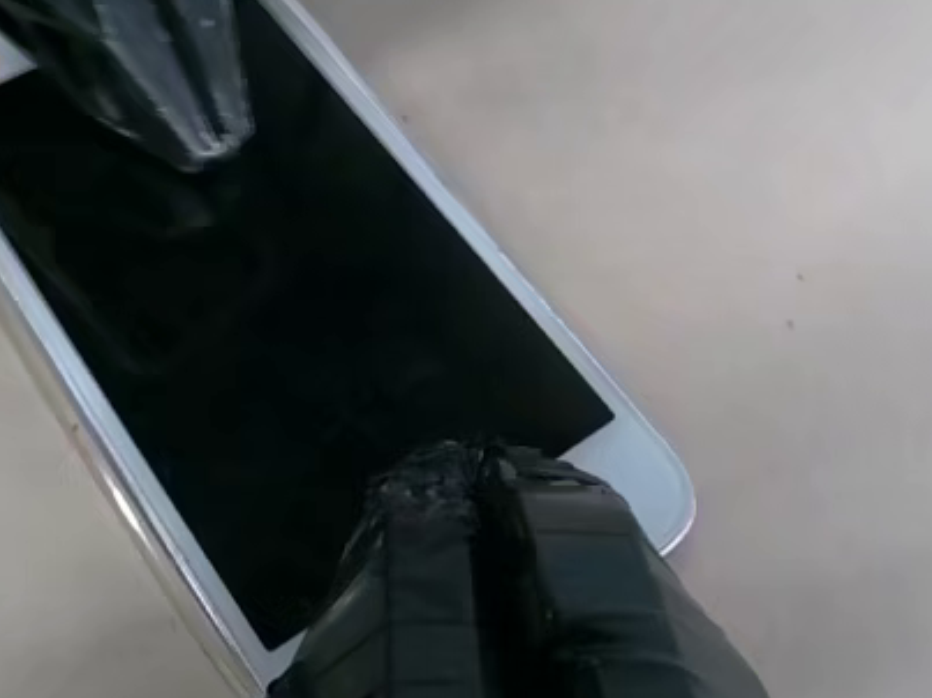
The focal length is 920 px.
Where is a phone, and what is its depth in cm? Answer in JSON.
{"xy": [232, 451], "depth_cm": 11.1}
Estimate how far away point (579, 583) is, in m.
0.07
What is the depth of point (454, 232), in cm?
12.6
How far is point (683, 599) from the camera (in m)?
0.07
